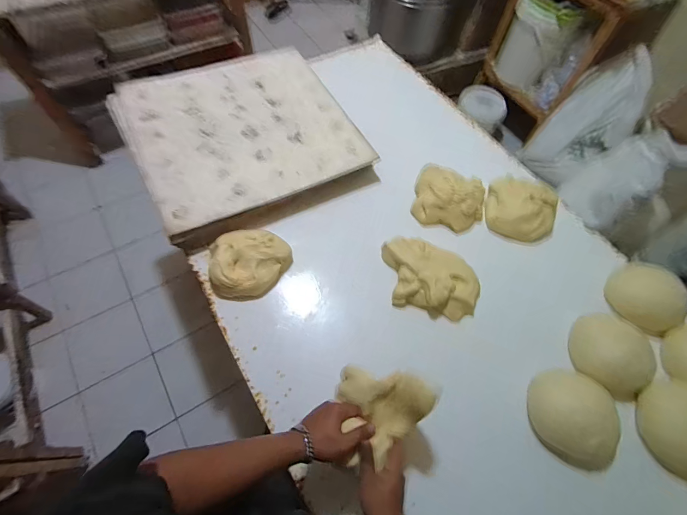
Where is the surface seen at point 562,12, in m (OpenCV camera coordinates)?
(1.103, -1.232, 1.733)

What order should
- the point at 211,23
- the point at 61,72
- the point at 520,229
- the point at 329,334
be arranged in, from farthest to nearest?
the point at 211,23, the point at 61,72, the point at 520,229, the point at 329,334

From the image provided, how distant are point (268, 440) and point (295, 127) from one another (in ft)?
2.732

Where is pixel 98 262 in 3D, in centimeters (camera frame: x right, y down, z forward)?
(-128.7, 2.4, 181.4)

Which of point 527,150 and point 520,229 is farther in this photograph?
point 527,150

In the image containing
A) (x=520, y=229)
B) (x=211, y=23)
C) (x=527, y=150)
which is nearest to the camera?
(x=520, y=229)

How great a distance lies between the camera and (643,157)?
167.2cm

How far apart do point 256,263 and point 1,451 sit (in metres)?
1.001

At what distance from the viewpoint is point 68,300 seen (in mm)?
1739

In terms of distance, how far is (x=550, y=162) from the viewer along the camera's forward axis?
81.81 inches

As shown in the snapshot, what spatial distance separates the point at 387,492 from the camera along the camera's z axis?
1.755 feet

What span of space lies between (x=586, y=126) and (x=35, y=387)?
3012mm

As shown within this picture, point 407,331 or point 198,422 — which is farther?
point 198,422

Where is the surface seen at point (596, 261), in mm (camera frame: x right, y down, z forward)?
(662, 11, 903)

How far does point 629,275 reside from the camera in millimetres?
917

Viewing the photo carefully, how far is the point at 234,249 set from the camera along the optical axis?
2.680ft

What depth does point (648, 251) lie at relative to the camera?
5.648ft

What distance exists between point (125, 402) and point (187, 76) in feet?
4.471

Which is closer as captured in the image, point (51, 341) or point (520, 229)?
point (520, 229)

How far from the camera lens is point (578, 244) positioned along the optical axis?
37.04 inches

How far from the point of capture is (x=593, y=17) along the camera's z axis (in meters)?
1.657

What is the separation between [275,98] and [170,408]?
4.416ft

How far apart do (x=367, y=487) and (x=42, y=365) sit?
172.9cm
